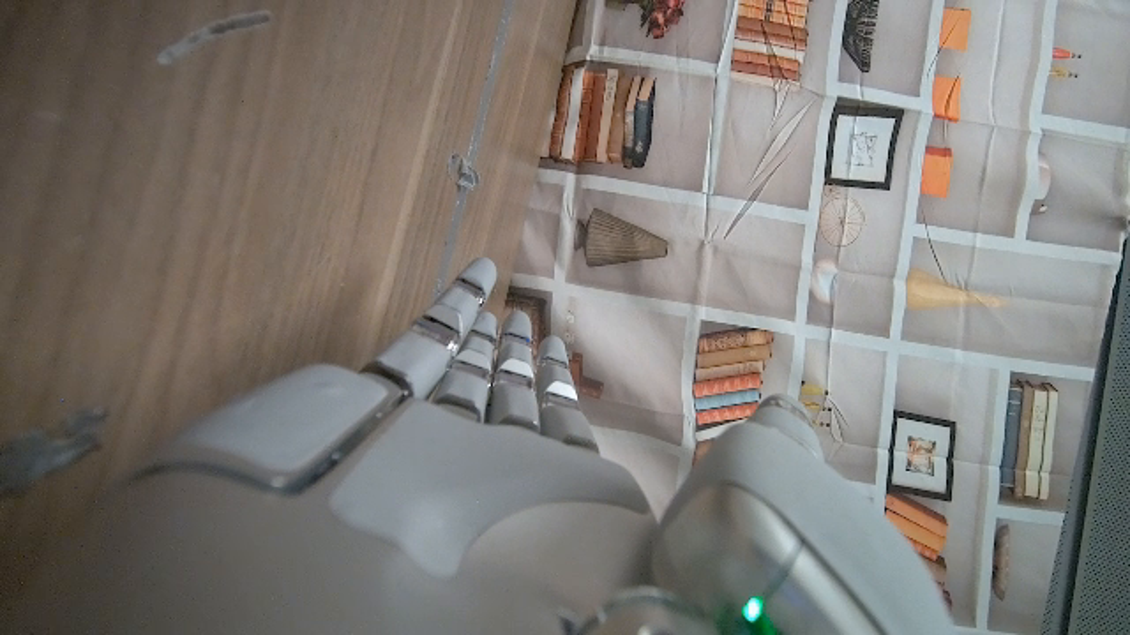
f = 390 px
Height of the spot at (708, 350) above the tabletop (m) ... 0.305
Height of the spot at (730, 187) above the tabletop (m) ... 0.280
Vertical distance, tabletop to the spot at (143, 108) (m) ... 0.000
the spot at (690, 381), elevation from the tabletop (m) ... 0.290
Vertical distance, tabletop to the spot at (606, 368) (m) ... 0.165
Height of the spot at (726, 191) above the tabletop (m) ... 0.276
